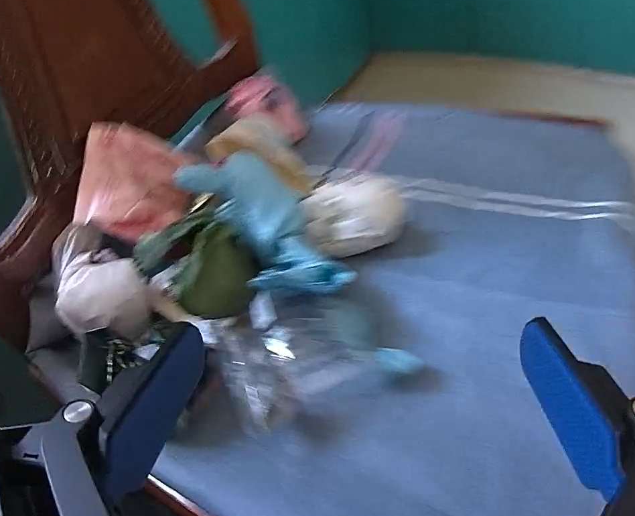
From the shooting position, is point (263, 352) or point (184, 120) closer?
point (263, 352)

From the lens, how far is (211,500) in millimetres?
182

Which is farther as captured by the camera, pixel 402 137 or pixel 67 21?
pixel 402 137

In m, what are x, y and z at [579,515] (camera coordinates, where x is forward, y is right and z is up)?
(0.132, 0.112, -0.123)

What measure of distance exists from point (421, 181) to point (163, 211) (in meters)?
0.204

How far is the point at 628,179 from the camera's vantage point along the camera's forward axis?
0.258 meters

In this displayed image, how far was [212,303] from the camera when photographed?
0.769 feet

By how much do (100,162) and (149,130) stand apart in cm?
8.0

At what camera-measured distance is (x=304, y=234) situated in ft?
0.895

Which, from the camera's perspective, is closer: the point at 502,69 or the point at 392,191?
the point at 392,191

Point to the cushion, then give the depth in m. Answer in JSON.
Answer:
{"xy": [471, 413], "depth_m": 0.188}

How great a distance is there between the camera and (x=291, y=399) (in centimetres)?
22.1

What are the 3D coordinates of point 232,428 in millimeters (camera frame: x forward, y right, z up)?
(215, -49, -96)

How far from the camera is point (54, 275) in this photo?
27.9 cm

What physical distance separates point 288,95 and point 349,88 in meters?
1.160

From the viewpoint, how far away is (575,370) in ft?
0.264

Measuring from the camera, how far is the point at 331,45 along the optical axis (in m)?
1.260

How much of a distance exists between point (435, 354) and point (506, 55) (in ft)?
5.005
